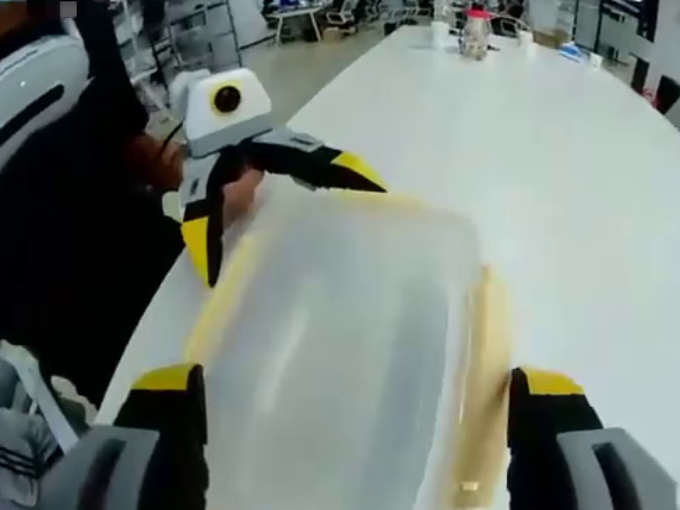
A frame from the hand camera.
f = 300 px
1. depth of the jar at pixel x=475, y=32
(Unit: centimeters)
59.9 centimeters
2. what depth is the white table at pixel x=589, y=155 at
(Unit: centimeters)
32.5 centimeters
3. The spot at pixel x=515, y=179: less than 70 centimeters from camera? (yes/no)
Yes
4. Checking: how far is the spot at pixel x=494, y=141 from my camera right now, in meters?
0.358 meters
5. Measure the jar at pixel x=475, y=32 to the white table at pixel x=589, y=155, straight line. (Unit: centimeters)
55.3 centimeters
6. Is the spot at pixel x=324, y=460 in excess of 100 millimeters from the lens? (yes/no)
Yes
